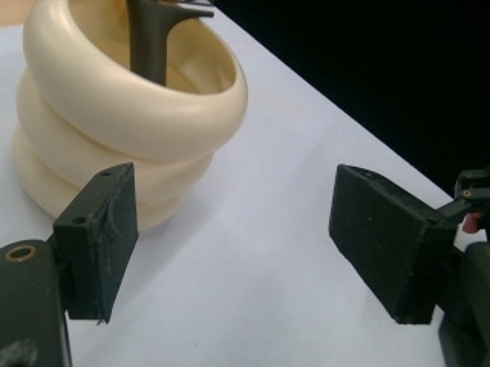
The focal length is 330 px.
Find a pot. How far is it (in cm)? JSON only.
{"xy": [114, 130], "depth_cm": 12.4}
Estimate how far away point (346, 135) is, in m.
0.415
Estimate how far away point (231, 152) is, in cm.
29.0
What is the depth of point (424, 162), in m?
0.958
